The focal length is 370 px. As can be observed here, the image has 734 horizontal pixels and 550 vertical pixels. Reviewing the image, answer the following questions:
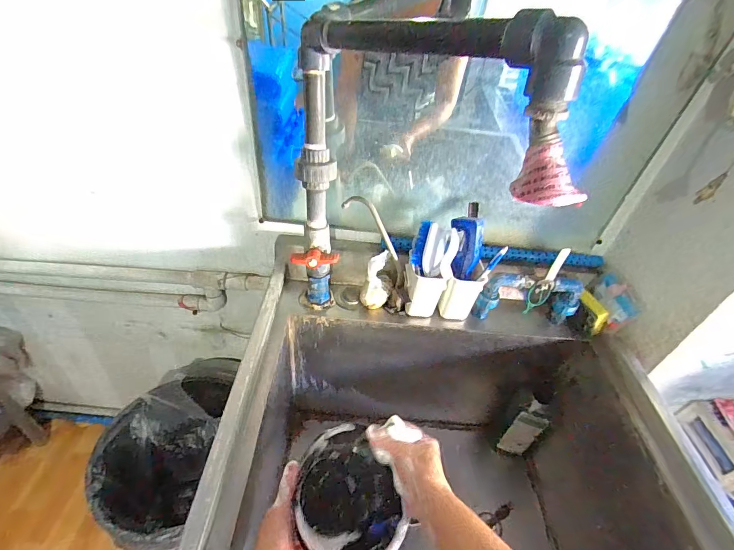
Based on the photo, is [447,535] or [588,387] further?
[588,387]

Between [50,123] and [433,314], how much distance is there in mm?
882

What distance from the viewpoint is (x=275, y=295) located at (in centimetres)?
75.0

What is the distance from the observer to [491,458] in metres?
1.01

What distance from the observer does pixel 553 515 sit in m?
0.88

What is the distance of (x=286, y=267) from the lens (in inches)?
32.12

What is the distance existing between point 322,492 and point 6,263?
108.0cm

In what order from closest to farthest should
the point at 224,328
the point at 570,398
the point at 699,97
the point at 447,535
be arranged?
the point at 447,535 → the point at 699,97 → the point at 570,398 → the point at 224,328

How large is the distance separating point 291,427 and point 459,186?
745 mm

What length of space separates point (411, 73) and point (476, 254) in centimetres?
95.5

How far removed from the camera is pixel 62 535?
1173mm

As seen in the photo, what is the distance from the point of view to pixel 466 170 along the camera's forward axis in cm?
72.4

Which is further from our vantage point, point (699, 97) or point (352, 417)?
point (352, 417)

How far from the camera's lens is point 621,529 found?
0.69 metres

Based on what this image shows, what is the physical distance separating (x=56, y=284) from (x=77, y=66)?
0.62 meters

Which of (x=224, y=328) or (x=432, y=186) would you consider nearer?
(x=432, y=186)

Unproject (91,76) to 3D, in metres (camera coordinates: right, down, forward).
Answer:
(-0.531, -0.383, 0.712)

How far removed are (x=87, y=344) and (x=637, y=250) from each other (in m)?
1.56

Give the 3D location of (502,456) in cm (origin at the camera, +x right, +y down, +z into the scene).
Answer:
(36.4, 48.6, 99.0)

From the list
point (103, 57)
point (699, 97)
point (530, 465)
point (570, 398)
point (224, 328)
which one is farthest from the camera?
point (224, 328)

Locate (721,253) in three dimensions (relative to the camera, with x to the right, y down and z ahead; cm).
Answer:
(56.0, -3.4, 58.7)

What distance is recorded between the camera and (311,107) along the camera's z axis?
583mm

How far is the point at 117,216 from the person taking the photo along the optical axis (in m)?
0.86
